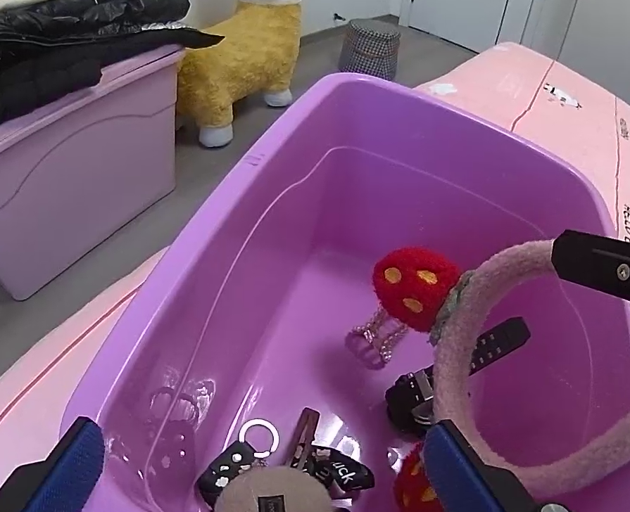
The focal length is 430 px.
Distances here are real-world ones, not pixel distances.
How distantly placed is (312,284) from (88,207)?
0.776 meters

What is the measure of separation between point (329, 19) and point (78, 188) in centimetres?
196.5

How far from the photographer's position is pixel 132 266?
1.026 meters

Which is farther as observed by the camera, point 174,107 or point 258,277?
point 174,107

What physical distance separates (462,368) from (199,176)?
1174 millimetres

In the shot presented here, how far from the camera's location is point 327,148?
35.5cm

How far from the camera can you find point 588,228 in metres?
0.292

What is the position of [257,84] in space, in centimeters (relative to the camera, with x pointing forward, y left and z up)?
(142.3, 18.8, 60.8)

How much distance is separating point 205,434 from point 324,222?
0.231 meters

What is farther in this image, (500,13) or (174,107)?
(500,13)

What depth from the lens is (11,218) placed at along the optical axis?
2.457ft

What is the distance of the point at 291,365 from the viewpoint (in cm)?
35.1

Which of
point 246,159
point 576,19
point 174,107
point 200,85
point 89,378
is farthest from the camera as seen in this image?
point 576,19

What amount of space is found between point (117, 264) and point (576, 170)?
1018 millimetres

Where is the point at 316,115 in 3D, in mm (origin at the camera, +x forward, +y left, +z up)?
(292, -3, 98)

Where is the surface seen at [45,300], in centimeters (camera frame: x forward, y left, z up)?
(91.4, 66.3, -9.7)

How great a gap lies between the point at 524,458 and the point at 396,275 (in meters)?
0.158

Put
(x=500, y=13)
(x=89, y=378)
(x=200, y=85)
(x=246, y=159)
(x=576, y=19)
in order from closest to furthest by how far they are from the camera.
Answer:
(x=89, y=378), (x=246, y=159), (x=200, y=85), (x=576, y=19), (x=500, y=13)

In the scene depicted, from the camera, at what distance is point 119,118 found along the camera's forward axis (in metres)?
0.879

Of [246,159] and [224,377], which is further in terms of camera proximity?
[224,377]

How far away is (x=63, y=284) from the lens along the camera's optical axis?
956 millimetres

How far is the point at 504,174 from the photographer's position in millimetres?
343

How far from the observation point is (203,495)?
0.258 meters
